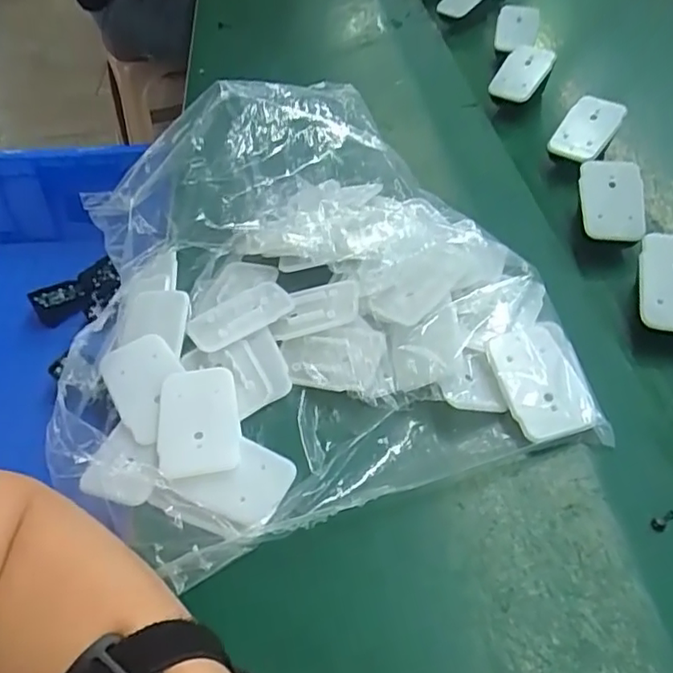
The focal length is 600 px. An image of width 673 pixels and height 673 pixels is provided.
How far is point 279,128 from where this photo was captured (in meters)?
0.412

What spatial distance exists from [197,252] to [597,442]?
0.297m

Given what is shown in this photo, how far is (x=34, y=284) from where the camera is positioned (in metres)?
0.748

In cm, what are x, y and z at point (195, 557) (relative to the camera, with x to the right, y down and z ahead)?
(-7.0, 10.9, 29.8)

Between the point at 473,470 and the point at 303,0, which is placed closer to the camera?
the point at 473,470

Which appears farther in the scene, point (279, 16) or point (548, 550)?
point (279, 16)

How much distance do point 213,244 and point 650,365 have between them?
0.960 ft

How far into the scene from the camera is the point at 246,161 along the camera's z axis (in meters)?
0.406

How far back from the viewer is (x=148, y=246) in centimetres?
41.9

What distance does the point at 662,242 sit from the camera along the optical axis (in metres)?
0.382

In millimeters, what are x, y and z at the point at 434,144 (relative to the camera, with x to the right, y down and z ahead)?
(94, -185, 583)

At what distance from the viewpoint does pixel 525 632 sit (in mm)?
272

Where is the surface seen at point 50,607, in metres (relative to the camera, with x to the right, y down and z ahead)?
(-0.113, 0.107, 0.238)

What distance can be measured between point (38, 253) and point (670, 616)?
0.856m

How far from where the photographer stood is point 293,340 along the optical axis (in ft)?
1.261

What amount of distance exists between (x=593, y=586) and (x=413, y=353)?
0.146 meters

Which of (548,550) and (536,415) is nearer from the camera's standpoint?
(548,550)

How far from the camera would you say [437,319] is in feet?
1.166

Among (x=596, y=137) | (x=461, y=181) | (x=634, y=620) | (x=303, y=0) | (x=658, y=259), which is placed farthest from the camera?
(x=303, y=0)

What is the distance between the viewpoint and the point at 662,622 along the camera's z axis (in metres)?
0.269

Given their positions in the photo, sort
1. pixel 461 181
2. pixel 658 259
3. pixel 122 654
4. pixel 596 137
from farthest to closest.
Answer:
pixel 461 181 > pixel 596 137 > pixel 658 259 > pixel 122 654

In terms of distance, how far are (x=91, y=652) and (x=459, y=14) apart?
69.0 centimetres

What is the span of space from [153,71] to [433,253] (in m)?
1.226
